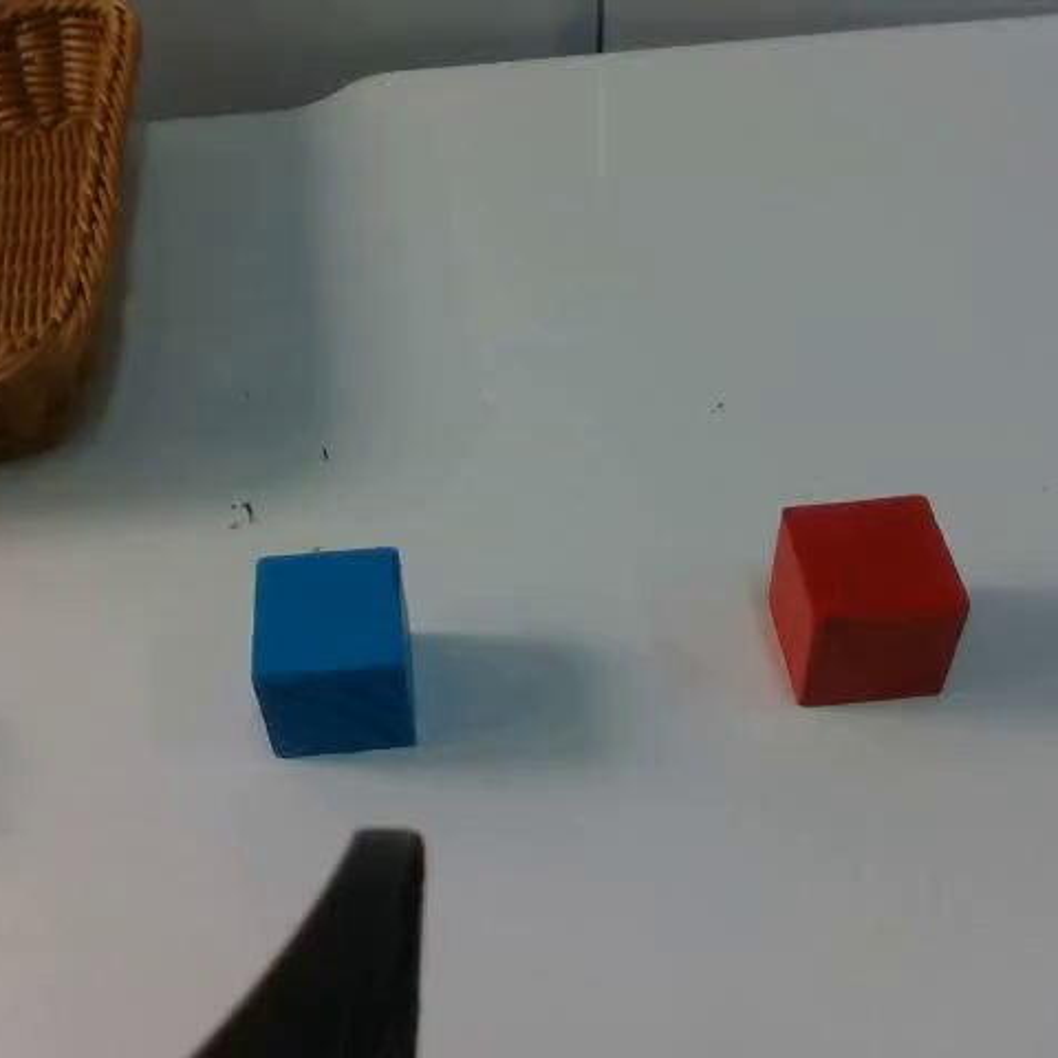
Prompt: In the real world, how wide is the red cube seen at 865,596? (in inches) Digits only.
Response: 2.8

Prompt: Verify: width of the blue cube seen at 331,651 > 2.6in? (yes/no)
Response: no

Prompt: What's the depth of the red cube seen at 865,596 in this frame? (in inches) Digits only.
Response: 17.0

